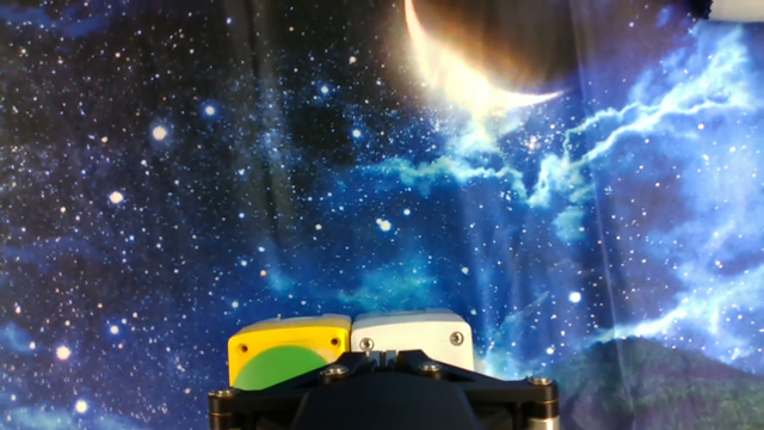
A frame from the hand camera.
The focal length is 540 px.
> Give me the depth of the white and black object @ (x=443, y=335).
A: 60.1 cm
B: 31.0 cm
B
